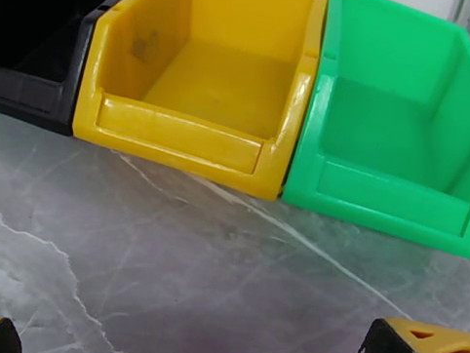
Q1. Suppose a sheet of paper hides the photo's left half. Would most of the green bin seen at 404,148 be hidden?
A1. No.

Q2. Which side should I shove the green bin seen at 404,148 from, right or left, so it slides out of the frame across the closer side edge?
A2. Left.

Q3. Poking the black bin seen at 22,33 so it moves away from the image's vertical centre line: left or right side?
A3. Right.

